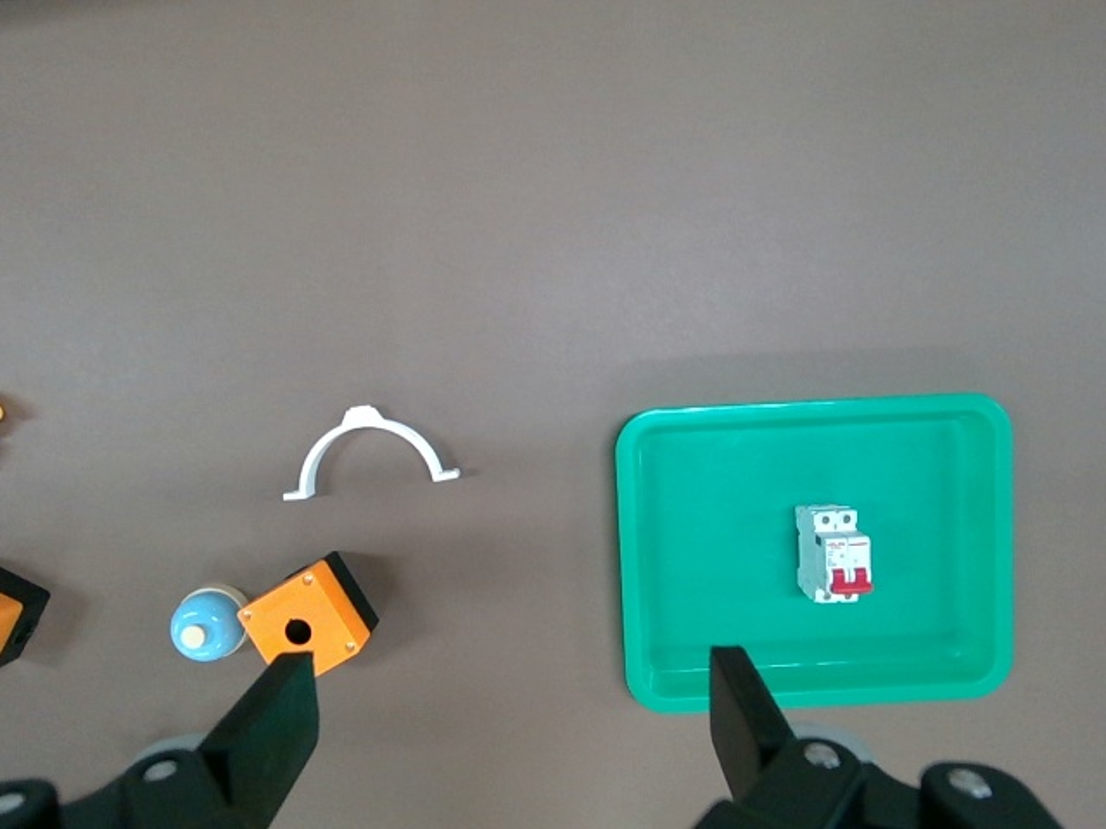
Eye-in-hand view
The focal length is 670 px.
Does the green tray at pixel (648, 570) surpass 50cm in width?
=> No
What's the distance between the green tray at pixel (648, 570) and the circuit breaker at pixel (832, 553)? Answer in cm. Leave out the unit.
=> 15.4
